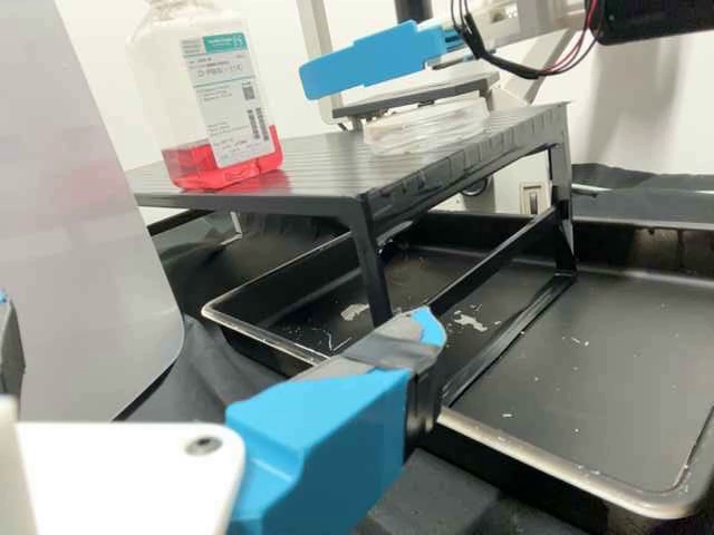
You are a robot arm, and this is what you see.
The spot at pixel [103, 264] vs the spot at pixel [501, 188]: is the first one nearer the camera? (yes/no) yes
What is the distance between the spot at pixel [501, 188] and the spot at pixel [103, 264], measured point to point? roughly 44.6 cm
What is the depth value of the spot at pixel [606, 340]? roughly 35.9 cm
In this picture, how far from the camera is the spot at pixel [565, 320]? roughly 39.3 cm
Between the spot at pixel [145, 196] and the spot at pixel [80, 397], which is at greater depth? the spot at pixel [145, 196]
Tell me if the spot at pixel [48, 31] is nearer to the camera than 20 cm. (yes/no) no
